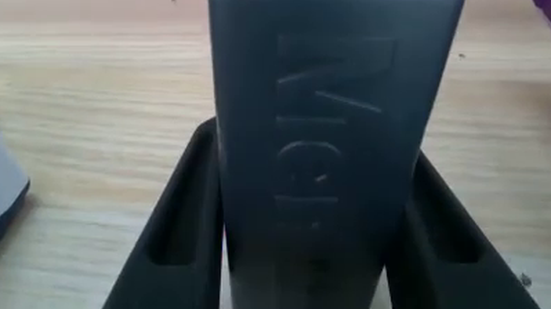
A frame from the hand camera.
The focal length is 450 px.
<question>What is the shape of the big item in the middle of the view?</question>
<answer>Long and boxy, narrowing downward</answer>
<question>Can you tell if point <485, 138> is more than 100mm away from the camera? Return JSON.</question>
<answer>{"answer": true}</answer>
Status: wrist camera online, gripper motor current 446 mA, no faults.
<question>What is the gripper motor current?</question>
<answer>446 mA</answer>
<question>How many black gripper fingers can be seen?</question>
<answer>Two black gripper fingers can be seen.</answer>
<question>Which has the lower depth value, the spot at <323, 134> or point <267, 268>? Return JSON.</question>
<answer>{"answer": "spot at <323, 134>"}</answer>
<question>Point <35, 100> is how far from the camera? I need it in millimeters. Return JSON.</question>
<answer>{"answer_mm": 231}</answer>
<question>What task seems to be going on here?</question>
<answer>The gripper seems to be grasping or holding a dark object over a wooden surface.</answer>
